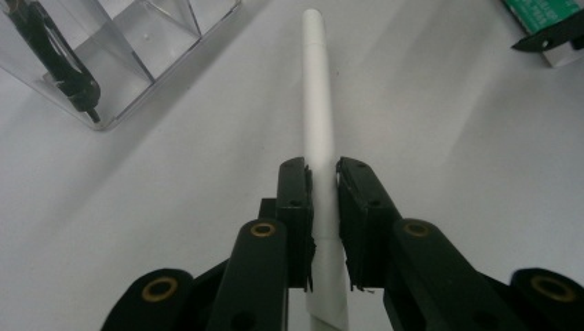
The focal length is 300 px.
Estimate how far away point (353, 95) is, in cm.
18.1
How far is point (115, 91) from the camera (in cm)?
17.9
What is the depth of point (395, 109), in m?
0.18
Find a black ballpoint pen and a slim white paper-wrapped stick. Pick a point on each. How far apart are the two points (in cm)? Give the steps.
Black ballpoint pen: at (26, 14), depth ≈ 12.5 cm
Slim white paper-wrapped stick: at (327, 299), depth ≈ 8.2 cm
Offset in the image plane ≈ 15.7 cm
Depth offset = 12.5 − 8.2 = 4.3 cm
Distance = √(offset in the image plane² + depth offset²) = √(15.7² + 4.3²) = 16.3 cm
